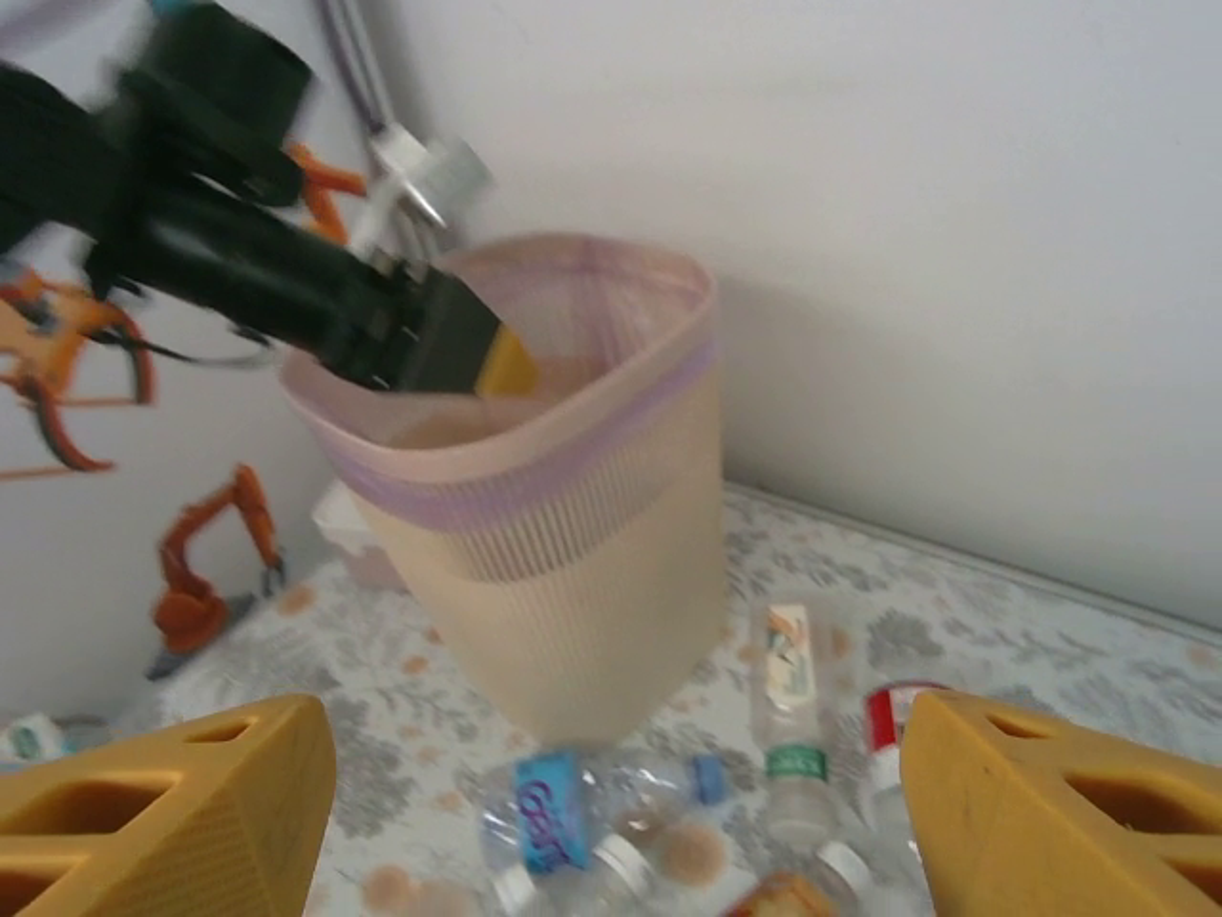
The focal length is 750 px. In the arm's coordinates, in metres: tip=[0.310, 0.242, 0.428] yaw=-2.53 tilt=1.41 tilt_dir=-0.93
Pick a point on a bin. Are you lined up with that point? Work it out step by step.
Bin: pixel (554, 535)
Going straight down, the gripper lands: below the picture
Gap right in the picture ≈ -0.066 m
Gap up in the picture ≈ 0.253 m
Picture right, in the arm's axes = (cos(yaw), sin(yaw)) = (cos(-2.53), sin(-2.53)) = (-0.819, -0.574)
Picture up, in the arm's axes = (-sin(yaw), cos(yaw)) = (0.574, -0.819)
Move = gap right · picture right + gap up · picture up = -0.066 · (-0.819, -0.574) + 0.253 · (0.574, -0.819) = (0.199, -0.169) m
Target = tip + move = (0.310, 0.242) + (0.199, -0.169) = (0.509, 0.073) m
Length of the move = √(0.199² + (-0.169)²) = 0.261 m
Lined up (within 0.02 m)? 0.261 ≥ 0.02, so no
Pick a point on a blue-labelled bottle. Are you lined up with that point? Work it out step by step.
Blue-labelled bottle: pixel (573, 812)
Going straight down, the gripper lands: below the picture
Gap right in the picture ≈ -0.091 m
Gap up in the picture ≈ 0.199 m
Picture right, in the arm's axes = (cos(yaw), sin(yaw)) = (cos(-2.53), sin(-2.53)) = (-0.819, -0.574)
Picture up, in the arm's axes = (-sin(yaw), cos(yaw)) = (0.574, -0.819)
Move = gap right · picture right + gap up · picture up = -0.091 · (-0.819, -0.574) + 0.199 · (0.574, -0.819) = (0.189, -0.111) m
Target = tip + move = (0.310, 0.242) + (0.189, -0.111) = (0.499, 0.131) m
Length of the move = √(0.189² + (-0.111)²) = 0.219 m
Lined up (within 0.02 m)? 0.219 ≥ 0.02, so no
